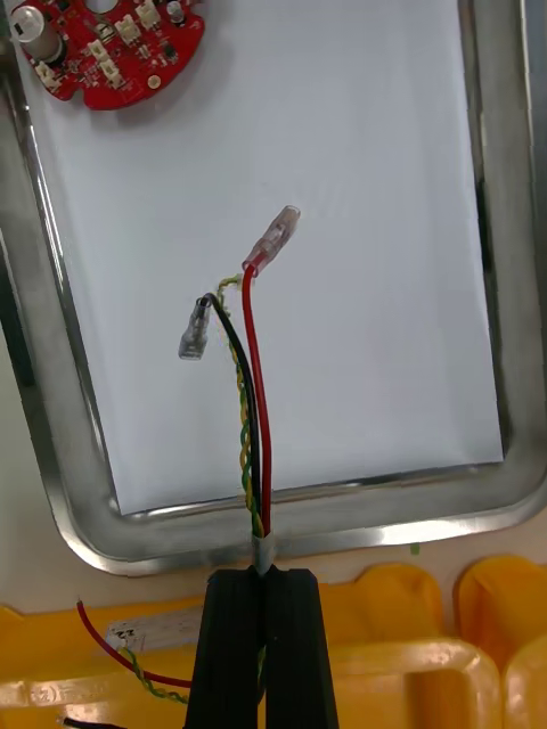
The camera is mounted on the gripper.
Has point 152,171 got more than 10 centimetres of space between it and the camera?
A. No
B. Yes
B.
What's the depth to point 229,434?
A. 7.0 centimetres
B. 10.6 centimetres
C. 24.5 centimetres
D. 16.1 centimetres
C.
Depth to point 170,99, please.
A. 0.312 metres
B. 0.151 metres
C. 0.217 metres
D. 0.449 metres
C.
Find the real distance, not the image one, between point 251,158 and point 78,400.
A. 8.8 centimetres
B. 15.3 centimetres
B.
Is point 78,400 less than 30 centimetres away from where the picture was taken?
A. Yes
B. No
A.
